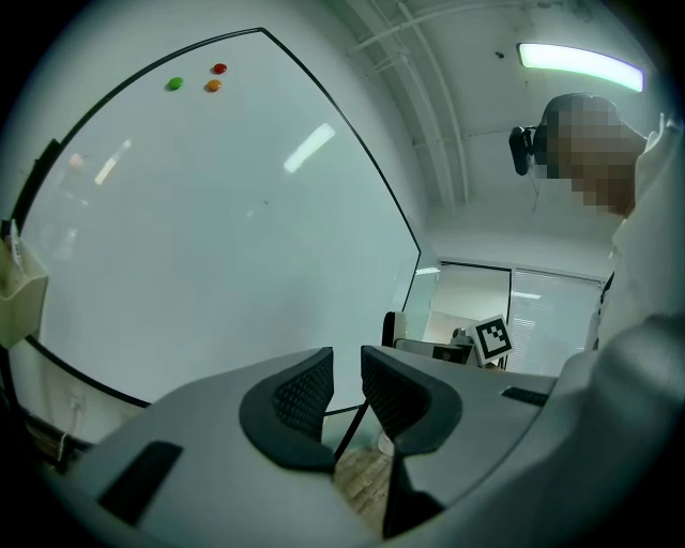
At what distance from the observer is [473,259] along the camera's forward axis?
1.819m

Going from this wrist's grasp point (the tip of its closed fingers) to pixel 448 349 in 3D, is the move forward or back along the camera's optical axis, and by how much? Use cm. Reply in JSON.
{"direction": "forward", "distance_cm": 9.4}

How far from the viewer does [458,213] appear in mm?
2107

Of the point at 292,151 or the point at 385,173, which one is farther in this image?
the point at 385,173

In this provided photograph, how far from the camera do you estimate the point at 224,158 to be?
220 millimetres

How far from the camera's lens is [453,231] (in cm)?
207.3

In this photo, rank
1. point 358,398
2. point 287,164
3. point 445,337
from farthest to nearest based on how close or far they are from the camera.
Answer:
point 445,337 → point 358,398 → point 287,164

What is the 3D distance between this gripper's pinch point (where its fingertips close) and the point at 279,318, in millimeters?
270

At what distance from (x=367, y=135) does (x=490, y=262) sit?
2088 mm

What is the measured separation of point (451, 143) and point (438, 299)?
7.105 feet

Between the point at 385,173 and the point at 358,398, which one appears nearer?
the point at 358,398

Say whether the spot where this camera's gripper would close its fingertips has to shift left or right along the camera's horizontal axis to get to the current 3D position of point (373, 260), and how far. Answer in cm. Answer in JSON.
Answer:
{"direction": "right", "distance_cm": 9.4}

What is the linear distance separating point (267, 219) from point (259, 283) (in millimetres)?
126

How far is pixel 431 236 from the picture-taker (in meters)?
2.220

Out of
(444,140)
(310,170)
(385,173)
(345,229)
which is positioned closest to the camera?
(310,170)

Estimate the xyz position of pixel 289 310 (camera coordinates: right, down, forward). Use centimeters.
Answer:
(-12.2, 9.2, 34.7)

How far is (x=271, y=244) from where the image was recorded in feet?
1.010

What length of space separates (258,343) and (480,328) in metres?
0.402

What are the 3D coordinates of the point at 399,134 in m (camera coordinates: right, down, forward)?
(0.635, -1.550, 1.466)

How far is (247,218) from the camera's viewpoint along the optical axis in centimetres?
27.0

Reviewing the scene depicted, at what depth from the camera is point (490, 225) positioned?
1793 millimetres

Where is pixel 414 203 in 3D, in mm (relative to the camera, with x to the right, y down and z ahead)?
(897, -842, 1871)

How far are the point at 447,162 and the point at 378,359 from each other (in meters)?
2.467

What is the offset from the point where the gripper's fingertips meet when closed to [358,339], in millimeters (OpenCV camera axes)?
(41, 193, 431)

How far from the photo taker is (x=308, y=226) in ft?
1.205

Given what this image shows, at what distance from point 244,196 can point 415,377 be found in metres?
0.349

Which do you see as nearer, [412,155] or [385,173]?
[385,173]
